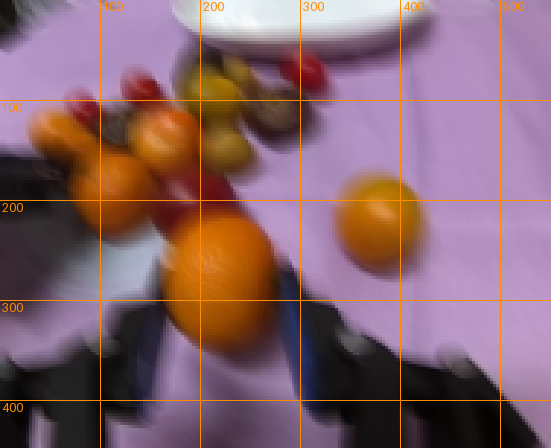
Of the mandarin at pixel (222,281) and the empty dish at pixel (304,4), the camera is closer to the mandarin.
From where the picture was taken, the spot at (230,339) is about 101 mm away.
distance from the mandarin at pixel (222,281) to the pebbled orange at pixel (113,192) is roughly 96 mm
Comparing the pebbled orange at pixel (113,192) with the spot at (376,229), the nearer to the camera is the spot at (376,229).
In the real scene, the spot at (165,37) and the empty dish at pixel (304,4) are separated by 152 mm, point to point.
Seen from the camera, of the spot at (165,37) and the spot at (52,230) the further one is the spot at (165,37).
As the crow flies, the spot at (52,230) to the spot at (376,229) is 183 mm.
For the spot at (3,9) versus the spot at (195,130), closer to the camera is the spot at (195,130).
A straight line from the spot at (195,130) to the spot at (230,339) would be 130 mm long.
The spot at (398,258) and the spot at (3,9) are 1811 mm apart.
